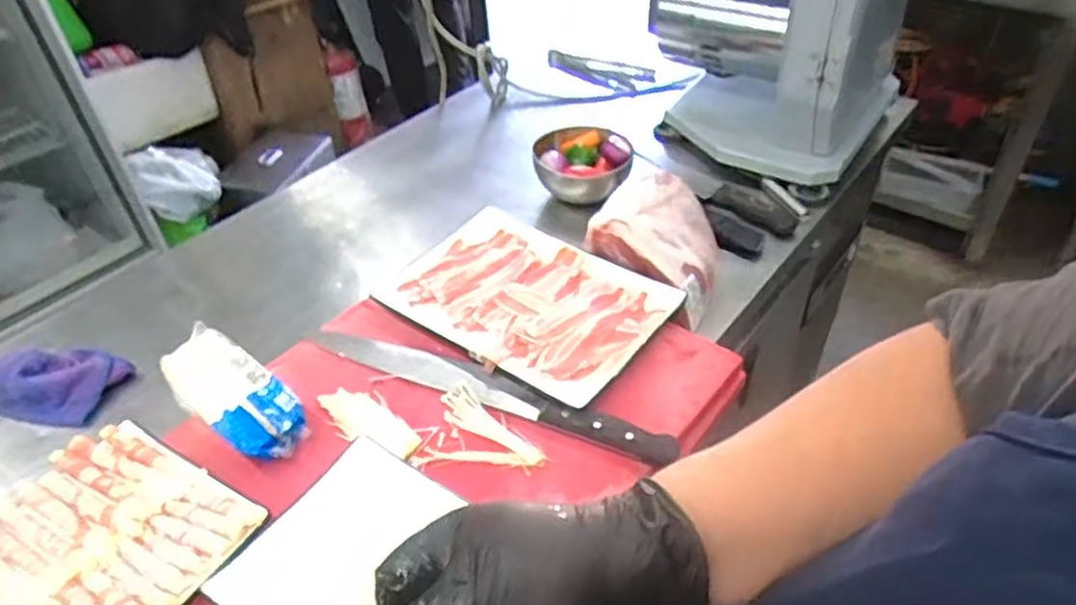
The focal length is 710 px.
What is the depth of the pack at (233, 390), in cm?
70.1
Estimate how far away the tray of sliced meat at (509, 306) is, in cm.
80.3
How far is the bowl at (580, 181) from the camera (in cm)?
104.2
